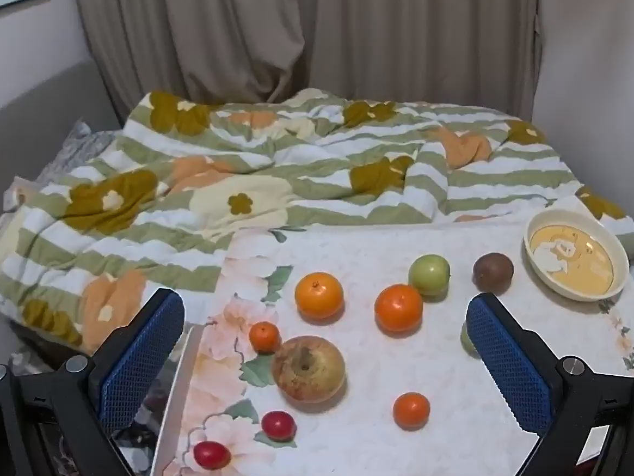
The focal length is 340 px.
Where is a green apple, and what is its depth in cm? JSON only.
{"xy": [430, 270], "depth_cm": 39.2}
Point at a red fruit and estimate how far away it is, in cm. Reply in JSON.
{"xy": [209, 454], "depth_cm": 23.7}
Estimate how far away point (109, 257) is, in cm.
73.0
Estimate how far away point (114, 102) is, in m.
1.433
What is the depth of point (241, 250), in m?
0.499
